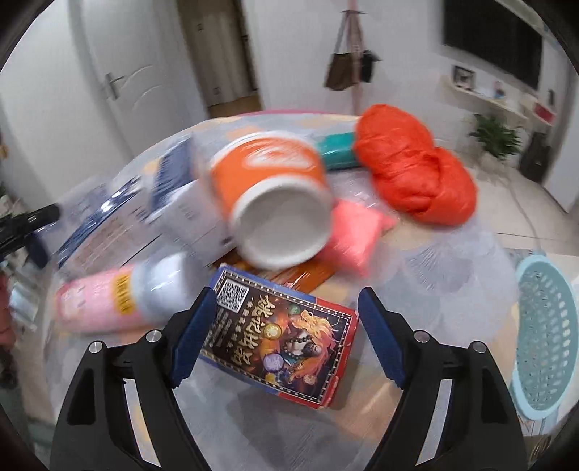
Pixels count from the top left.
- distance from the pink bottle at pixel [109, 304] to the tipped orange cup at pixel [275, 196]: 14 centimetres
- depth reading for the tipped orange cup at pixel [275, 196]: 10 centimetres
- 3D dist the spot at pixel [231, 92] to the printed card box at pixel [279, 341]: 327 centimetres
